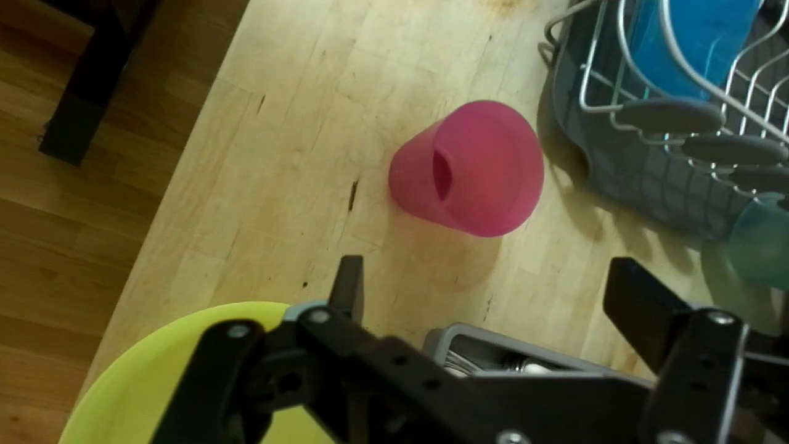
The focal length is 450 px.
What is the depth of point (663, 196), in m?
0.404
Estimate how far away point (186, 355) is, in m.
0.264
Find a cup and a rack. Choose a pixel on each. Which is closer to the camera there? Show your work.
Cup: at (466, 169), depth ~ 32.7 cm
Rack: at (670, 117), depth ~ 26.3 cm
Compare the depths: 26.3 < 32.7
Closer to the camera: rack
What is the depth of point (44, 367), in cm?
100.7
